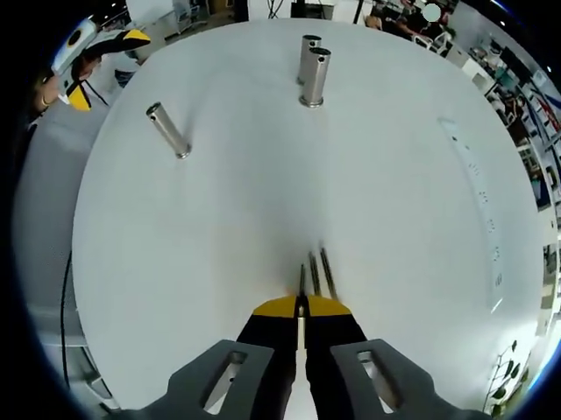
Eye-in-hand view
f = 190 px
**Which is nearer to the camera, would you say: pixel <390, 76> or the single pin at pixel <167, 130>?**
single pin at pixel <167, 130>

